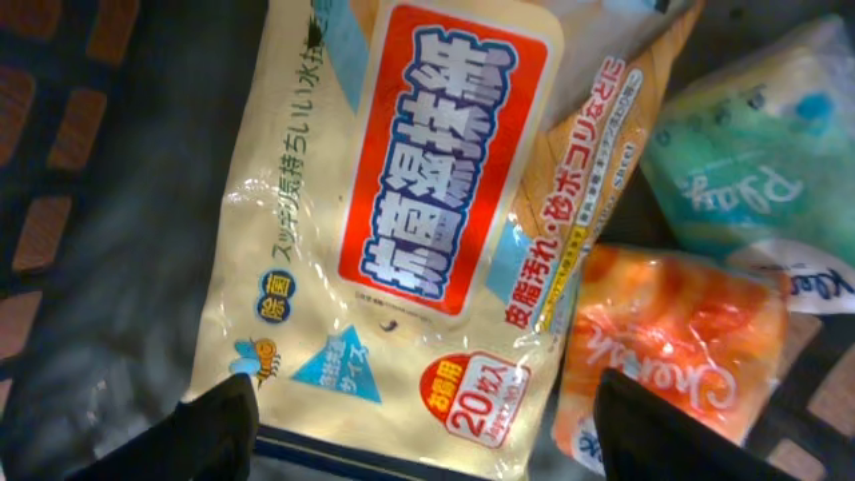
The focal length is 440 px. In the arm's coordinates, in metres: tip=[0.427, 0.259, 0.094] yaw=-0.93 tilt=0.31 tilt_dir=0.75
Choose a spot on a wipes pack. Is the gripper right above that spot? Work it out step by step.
Wipes pack: pixel (289, 267)
Going straight down, the gripper lands at: (430, 324)
Error right in the picture ≈ -0.046 m
Error up in the picture ≈ 0.018 m
Picture right, in the arm's axes = (cos(yaw), sin(yaw)) = (cos(-0.93), sin(-0.93)) = (0.598, -0.802)
Picture up, in the arm's axes = (-sin(yaw), cos(yaw)) = (0.802, 0.598)
Move = error right × picture right + error up × picture up = -0.046 × (0.598, -0.802) + 0.018 × (0.802, 0.598) = (-0.013, 0.048) m
New position = tip + move = (0.427, 0.259) + (-0.013, 0.048) = (0.414, 0.307) m
Distance to move = √((-0.013)² + 0.048²) = 0.050 m
Lined up (within 0.02 m)? 0.050 ≥ 0.02, so no
